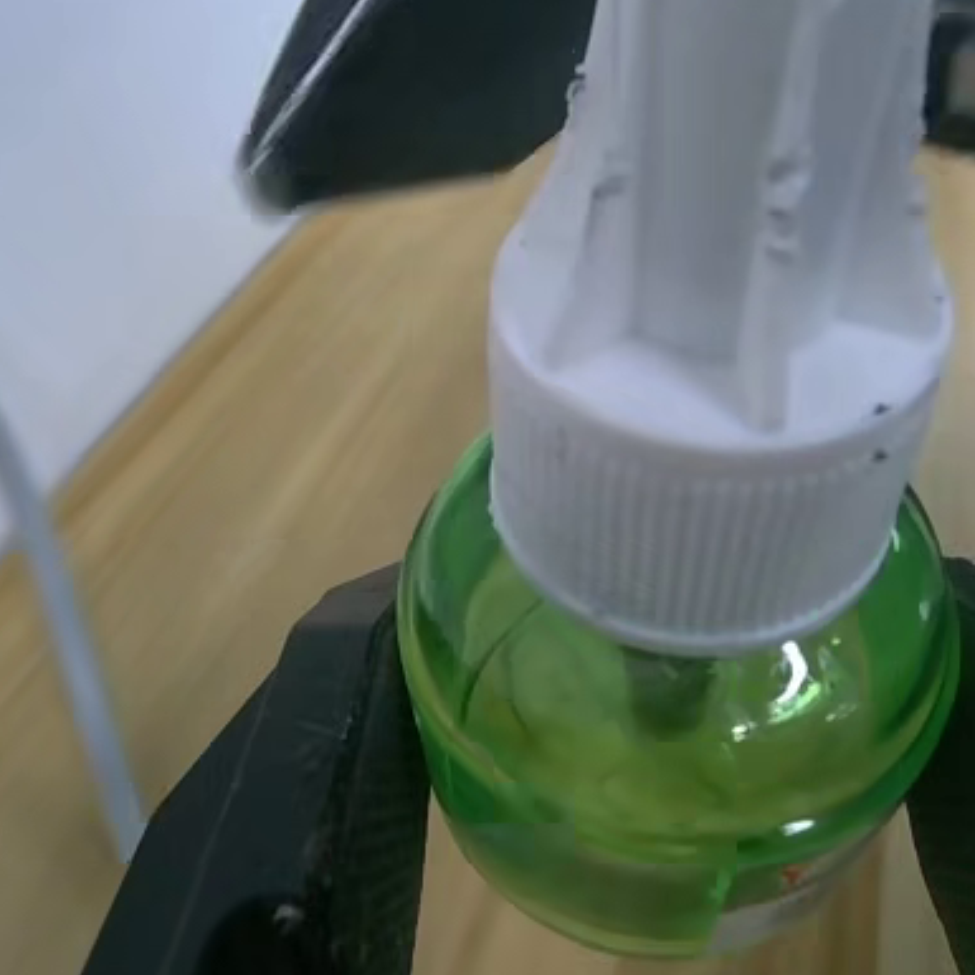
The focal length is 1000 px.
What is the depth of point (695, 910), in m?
0.072
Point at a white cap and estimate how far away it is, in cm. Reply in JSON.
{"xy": [723, 310], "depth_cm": 5.4}
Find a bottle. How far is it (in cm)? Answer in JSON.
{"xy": [679, 626], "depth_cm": 6.0}
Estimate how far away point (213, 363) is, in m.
0.299
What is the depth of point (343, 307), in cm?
32.5
